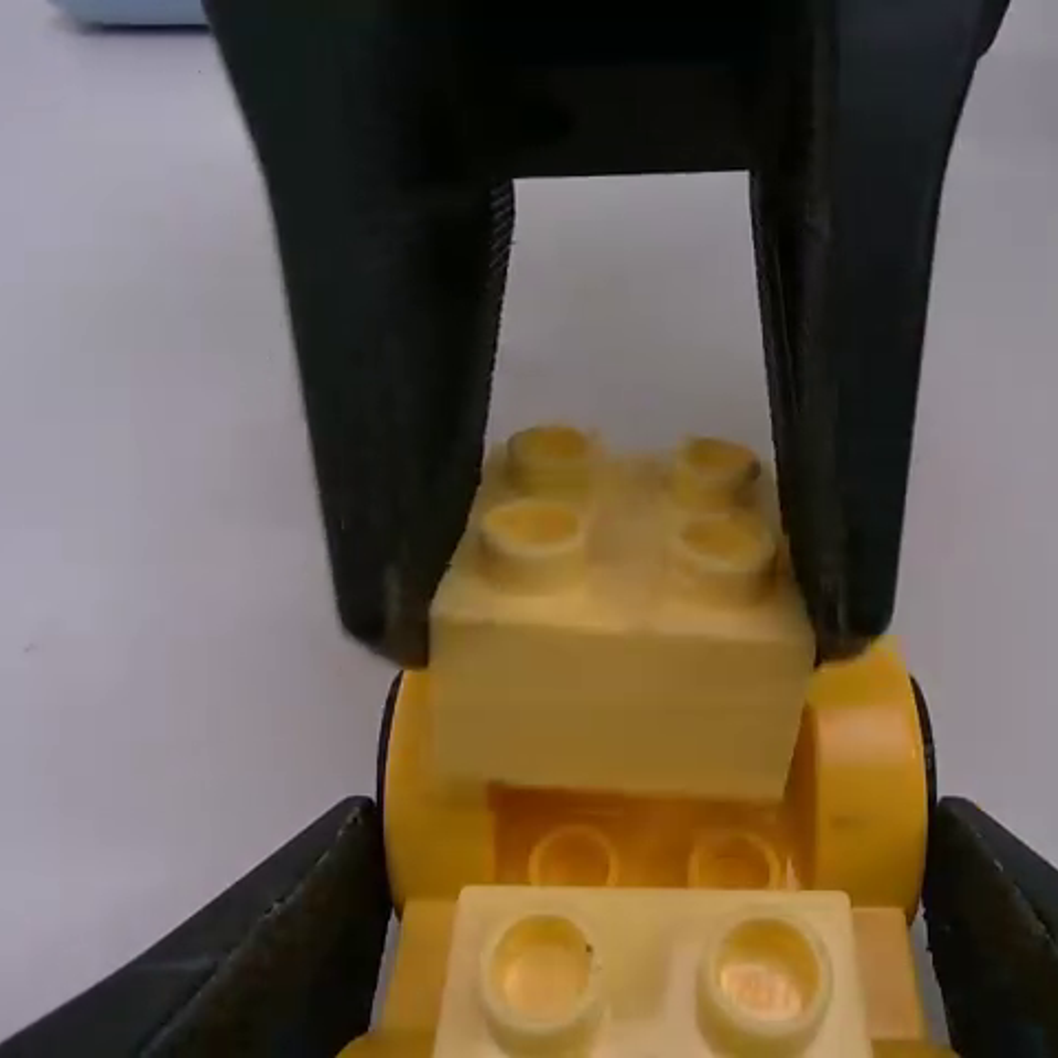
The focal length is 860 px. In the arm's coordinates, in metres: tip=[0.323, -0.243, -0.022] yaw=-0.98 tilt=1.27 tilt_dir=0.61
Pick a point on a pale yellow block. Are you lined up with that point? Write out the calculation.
Pale yellow block: at (646, 995)
Going straight down, the gripper lands at: (647, 849)
Offset right in the image ~ 0.002 m
Offset up in the image ~ -0.023 m
Image right, in the arm's axes = (cos(yaw), sin(yaw)) = (cos(-0.98), sin(-0.98)) = (0.557, -0.830)
Image up, in the arm's axes = (-sin(yaw), cos(yaw)) = (0.830, 0.557)
Move = offset right * image right + offset up * image up = 0.002 * (0.557, -0.830) + (-0.023) * (0.830, 0.557) = (-0.018, -0.014) m
Goal = tip + move = (0.323, -0.243) + (-0.018, -0.014) = (0.305, -0.257) m
Length of the move = sqrt((-0.018)**2 + (-0.014)**2) = 0.023 m
Lined up (within 0.02 m)? 0.023 >= 0.02, so no
